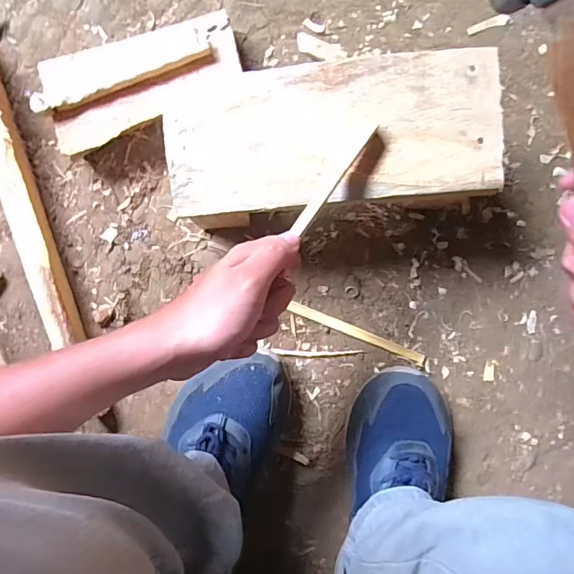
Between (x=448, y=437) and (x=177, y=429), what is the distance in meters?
0.282

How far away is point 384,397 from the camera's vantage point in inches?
18.32

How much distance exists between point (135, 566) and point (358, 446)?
0.296 metres

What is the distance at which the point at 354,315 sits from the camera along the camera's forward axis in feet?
1.664

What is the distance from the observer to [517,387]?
0.514 metres

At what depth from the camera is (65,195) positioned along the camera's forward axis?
1.634ft

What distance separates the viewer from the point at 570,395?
0.511 metres

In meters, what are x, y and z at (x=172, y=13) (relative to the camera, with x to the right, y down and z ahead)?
(-0.123, -0.295, 0.489)

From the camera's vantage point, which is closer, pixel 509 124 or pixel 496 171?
pixel 496 171

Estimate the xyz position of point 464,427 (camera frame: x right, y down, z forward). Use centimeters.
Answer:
(20.4, 16.1, 51.9)

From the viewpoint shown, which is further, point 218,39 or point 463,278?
point 463,278

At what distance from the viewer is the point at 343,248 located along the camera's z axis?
0.499m

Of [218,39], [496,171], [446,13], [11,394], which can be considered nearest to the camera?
[11,394]

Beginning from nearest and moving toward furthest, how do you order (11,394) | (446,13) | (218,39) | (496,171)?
1. (11,394)
2. (496,171)
3. (218,39)
4. (446,13)

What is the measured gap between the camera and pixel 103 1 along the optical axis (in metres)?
0.480

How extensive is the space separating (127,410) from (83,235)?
19.9 cm

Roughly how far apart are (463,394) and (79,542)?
1.460 feet

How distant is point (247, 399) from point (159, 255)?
0.607ft

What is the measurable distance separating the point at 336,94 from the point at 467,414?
14.76 inches

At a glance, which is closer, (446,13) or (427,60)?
(427,60)

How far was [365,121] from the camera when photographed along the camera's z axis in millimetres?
366

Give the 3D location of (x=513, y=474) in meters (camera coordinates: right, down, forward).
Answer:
(0.259, 0.215, 0.518)

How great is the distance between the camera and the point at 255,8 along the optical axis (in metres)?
0.487
